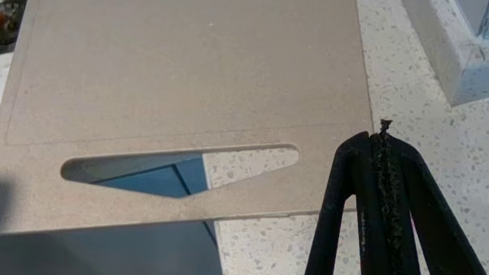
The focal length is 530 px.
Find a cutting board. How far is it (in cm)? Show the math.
Location: (189, 54)
Opposite edges: (15, 54), (362, 54)
Size in pixels = 362 − 15 = 347 px
Physical size ≈ 25.4 cm
Depth = focal length × physical size ÷ size in pixels = 530 × 25.4 ÷ 347 = 38.8 cm
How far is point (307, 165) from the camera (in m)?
0.333
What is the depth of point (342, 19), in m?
0.396
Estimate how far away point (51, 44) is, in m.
0.387
